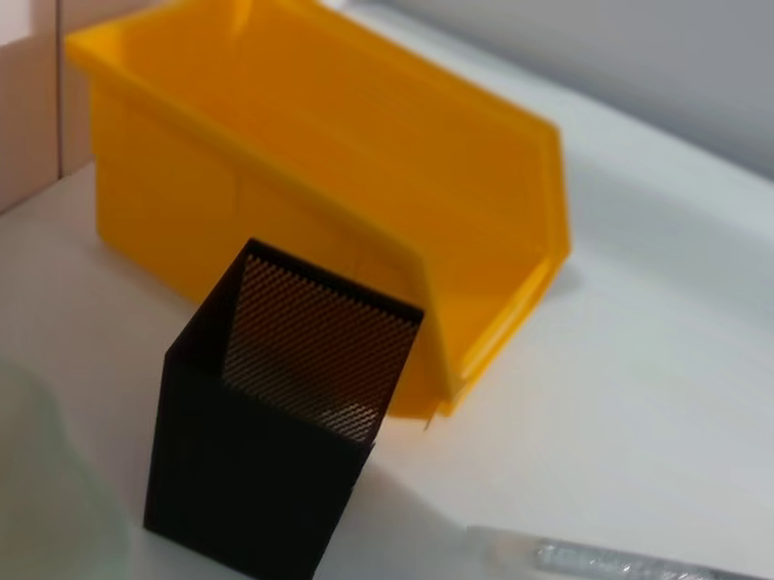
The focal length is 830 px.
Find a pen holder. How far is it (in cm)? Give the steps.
Position in the image: (284, 366)
Edges: (204, 553), (324, 271)
Span in the image = sqrt((324 - 204)^2 + (553 - 271)^2) = 306 px
True span: about 12.4 cm
Depth = focal length * true span / span in the image = 830 * 12.4 / 306 = 33.6 cm
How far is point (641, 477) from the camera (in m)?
0.418
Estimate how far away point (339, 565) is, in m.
0.351
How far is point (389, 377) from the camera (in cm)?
33.0
